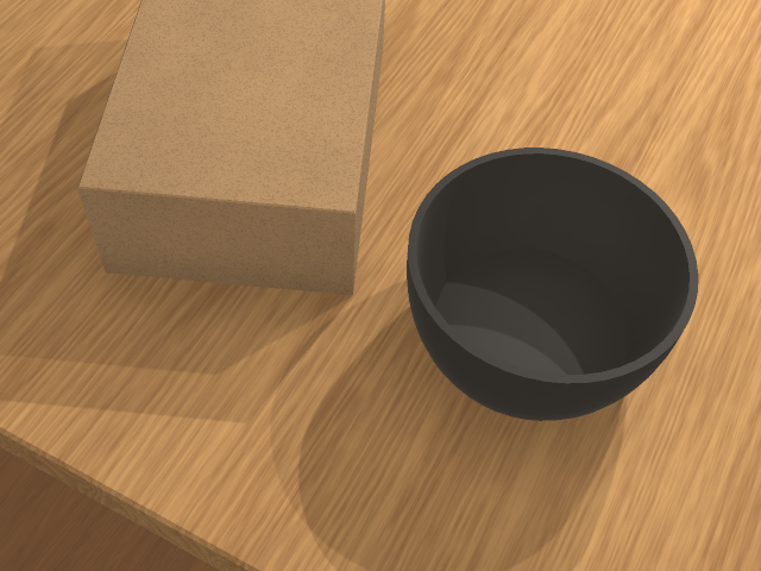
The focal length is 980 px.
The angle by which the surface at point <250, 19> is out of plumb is 90 deg.
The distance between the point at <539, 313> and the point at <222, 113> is 0.20 m.
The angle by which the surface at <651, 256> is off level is 81 deg.
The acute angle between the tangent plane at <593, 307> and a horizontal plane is 0 deg.
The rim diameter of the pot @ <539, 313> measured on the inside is 0.13 m.
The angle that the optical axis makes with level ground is 55 deg.
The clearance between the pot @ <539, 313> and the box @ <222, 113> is 0.03 m.
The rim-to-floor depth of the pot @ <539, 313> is 0.06 m.
